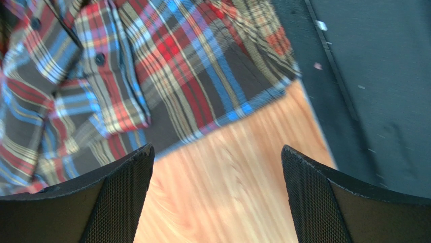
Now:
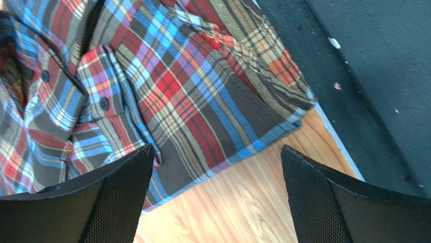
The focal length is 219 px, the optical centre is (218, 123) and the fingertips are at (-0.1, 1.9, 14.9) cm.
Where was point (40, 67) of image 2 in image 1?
[30, 14]
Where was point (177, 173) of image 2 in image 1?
[165, 134]
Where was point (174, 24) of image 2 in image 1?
out of view
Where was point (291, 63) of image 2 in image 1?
[283, 38]
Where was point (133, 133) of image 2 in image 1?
[127, 92]
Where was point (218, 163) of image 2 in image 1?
[207, 125]
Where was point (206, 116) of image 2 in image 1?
[201, 81]
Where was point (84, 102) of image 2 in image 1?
[78, 55]
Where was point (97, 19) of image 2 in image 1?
out of view
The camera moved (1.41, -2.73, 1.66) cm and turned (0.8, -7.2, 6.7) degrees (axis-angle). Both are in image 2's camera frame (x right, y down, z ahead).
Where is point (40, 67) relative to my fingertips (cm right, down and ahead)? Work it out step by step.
Match in image 1: (30, 14)
Lens distortion: small
With the camera's turn undone = (30, 14) rotated by (-0.8, 7.2, -6.7) degrees = (65, 47)
Disparity in x = 65 - 40 = 25 px
Pixels from centre = 65 - 218 = -153 px
Depth = (focal length · move right - pixels from centre · move ahead) / disparity = (219 · 1.41 - (-153) · 1.66) / 25 = (308.79 - (-253.98)) / 25 = 562.77 / 25 = 22.5 cm
Right of the camera ≈ -18.5 cm
Down from the camera ≈ -5.9 cm
Offset = (right, down, depth) - fingertips = (-18.5, -5.9, 22.5) - (-0.1, 1.9, 14.9) = (-18.4, -7.8, 7.6) cm
Between the fingers? no
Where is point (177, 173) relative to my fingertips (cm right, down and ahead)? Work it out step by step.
Match in image 1: (165, 134)
Lens distortion: small
With the camera's turn undone = (165, 134) rotated by (-0.8, 7.2, -6.7) degrees = (195, 141)
Disparity in y = 141 - 173 = -32 px
Pixels from centre = 141 - 123 = 18 px
Depth = (focal length · move down - pixels from centre · move ahead) / disparity = (219 · (-2.73) - 18 · 1.66) / (-32) = (-597.87 - 29.88) / (-32) = -627.75 / (-32) = 19.6 cm
Right of the camera = (x - centre x) · depth / focal length = (177 - 218) · 19.6 / 219 = -3.7 cm
Down from the camera = (y - centre y) · depth / focal length = (173 - 123) · 19.6 / 219 = 4.5 cm
Offset = (right, down, depth) - fingertips = (-3.7, 4.5, 19.6) - (-0.1, 1.9, 14.9) = (-3.6, 2.6, 4.7) cm
Between the fingers? no
